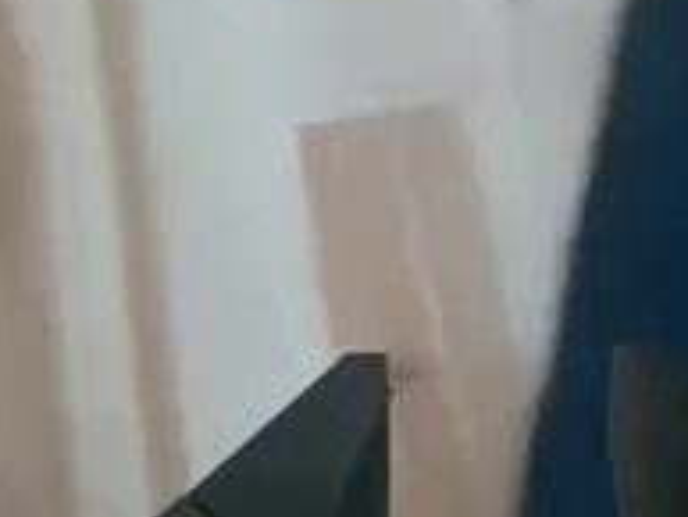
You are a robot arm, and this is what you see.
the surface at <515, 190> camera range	25.4 centimetres
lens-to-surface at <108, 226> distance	26.4 centimetres
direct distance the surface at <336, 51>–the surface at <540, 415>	9.4 centimetres
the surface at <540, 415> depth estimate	24.4 centimetres
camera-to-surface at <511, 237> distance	25.3 centimetres
